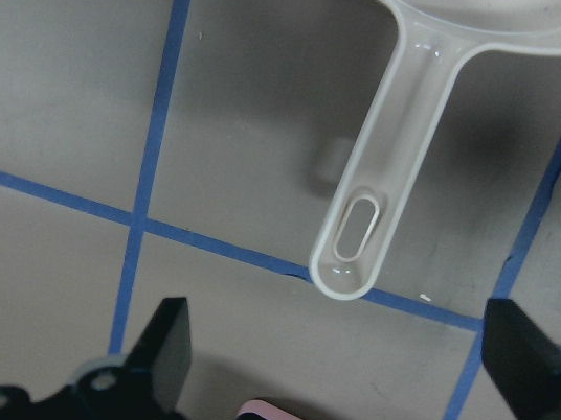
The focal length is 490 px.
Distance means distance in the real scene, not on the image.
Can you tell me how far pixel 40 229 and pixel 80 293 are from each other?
0.166 ft

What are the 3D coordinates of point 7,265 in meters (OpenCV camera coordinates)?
(-0.188, 0.039, 0.346)

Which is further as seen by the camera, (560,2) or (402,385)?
(402,385)

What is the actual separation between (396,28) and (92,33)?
18.0cm

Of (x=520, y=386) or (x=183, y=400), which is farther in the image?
(x=183, y=400)

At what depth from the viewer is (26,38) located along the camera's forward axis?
0.30m

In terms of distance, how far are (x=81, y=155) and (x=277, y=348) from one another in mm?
181

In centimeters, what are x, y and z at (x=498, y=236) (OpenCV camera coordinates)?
(13.4, 1.6, 29.5)

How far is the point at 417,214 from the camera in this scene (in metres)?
0.30

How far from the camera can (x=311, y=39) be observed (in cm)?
28.1

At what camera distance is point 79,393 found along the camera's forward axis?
98mm

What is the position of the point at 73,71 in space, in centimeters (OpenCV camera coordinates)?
(-12.7, -8.5, 30.5)

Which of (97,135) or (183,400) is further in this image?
(183,400)

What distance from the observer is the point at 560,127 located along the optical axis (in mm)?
275

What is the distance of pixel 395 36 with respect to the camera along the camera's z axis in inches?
10.80

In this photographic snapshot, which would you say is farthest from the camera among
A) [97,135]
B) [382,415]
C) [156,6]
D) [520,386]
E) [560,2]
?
[382,415]

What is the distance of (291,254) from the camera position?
1.036ft

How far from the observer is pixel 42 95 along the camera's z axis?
31.2 centimetres

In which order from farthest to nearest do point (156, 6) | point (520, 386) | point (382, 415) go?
point (382, 415) > point (156, 6) > point (520, 386)

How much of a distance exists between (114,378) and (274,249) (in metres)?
0.22

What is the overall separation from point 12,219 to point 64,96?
9.4 centimetres

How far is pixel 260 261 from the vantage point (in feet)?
1.05

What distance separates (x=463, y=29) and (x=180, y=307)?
21.6 centimetres
